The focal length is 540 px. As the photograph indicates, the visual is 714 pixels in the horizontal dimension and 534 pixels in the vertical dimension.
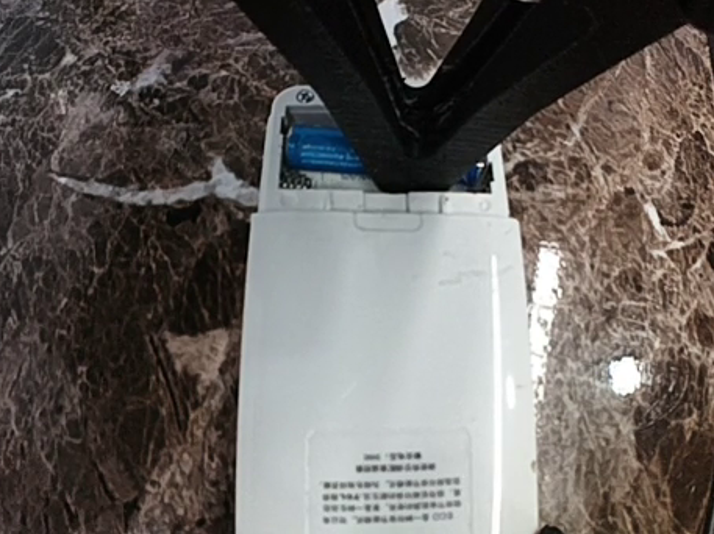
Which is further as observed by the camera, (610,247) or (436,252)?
(610,247)

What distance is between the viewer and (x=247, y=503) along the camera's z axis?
86 mm

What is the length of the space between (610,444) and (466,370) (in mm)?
45

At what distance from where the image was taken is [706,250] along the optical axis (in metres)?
0.12

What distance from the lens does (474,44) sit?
3.55 inches

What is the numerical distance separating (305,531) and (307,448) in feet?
0.05

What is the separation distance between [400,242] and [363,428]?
3.6 cm

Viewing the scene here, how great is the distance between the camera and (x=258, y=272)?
0.10m

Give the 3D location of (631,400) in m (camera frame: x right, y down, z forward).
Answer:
(0.064, 0.031, 0.110)

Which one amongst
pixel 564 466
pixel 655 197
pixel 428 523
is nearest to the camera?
pixel 428 523

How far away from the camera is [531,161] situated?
0.427 feet

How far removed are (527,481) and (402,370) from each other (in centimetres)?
3.1

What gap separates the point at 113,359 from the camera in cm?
10.9

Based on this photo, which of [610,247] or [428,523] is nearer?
[428,523]

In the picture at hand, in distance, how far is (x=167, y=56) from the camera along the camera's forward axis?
0.14 meters

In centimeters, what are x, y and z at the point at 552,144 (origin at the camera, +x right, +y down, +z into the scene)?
(5.1, -3.3, 13.3)

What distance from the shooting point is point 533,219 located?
0.12 metres

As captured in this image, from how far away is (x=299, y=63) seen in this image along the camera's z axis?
2.86 inches

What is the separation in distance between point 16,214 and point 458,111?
4.37 inches

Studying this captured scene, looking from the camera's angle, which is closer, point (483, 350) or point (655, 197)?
point (483, 350)

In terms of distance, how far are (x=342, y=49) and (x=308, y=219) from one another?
4.1 cm

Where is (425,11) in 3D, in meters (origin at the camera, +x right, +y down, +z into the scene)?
(0.020, -0.076, 0.147)

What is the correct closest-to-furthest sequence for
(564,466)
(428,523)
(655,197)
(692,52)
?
(428,523)
(564,466)
(655,197)
(692,52)
